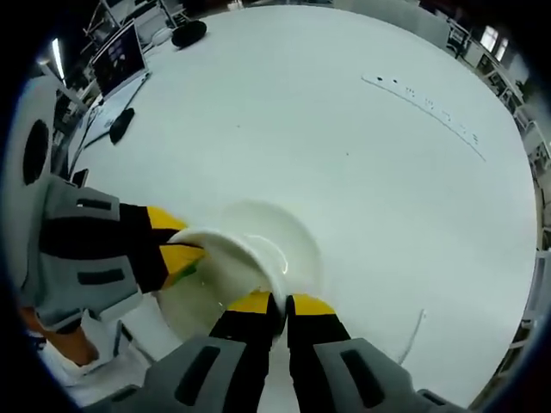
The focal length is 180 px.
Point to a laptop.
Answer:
(120, 72)

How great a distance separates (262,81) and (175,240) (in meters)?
0.28

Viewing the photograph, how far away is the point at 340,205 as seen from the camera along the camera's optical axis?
0.600ft

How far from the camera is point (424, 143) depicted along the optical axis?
0.611 ft

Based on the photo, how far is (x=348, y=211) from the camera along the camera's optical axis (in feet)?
0.59

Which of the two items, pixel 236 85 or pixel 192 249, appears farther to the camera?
pixel 236 85

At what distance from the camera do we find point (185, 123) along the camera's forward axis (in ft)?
0.82

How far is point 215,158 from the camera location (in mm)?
219

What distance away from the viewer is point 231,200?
201mm

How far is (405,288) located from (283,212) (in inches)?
6.30

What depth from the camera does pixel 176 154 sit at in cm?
23.4

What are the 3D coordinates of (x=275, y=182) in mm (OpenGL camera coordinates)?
(-5, 27, -199)

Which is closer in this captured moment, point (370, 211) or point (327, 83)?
point (370, 211)

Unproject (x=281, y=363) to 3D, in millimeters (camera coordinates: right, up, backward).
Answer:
(2, -173, -146)

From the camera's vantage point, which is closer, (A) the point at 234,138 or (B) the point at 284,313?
(B) the point at 284,313

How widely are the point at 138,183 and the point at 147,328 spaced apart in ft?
0.76

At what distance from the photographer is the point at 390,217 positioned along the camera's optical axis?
0.17m

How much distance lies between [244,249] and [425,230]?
199 millimetres
